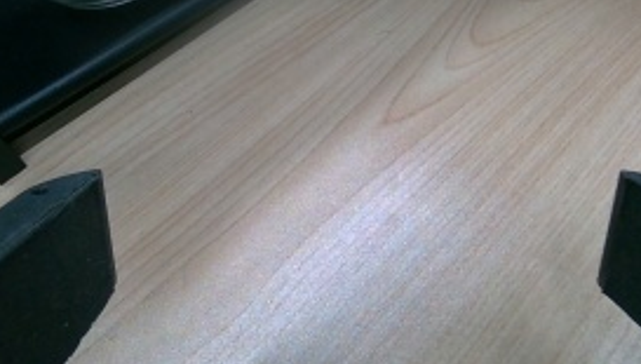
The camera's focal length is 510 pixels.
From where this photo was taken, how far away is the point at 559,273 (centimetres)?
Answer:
about 12.0 centimetres
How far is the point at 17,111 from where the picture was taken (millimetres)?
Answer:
about 163 millimetres
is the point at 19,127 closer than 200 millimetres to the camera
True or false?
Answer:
true
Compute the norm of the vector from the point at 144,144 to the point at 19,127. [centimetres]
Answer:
about 4.2 centimetres
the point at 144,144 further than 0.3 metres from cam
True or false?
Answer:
false
